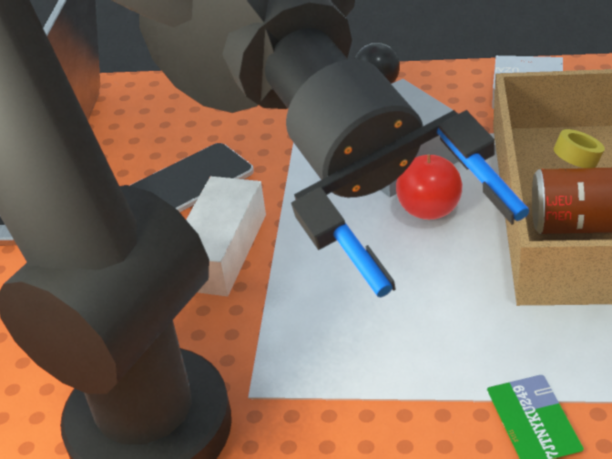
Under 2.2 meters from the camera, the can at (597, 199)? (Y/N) Y
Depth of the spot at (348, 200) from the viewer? 1.06 meters
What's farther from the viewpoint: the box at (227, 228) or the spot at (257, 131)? the spot at (257, 131)
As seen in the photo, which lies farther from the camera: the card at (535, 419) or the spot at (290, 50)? the card at (535, 419)
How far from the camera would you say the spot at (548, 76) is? 1.08 meters
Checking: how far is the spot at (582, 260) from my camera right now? 0.87 meters
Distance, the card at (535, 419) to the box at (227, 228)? 0.36 meters
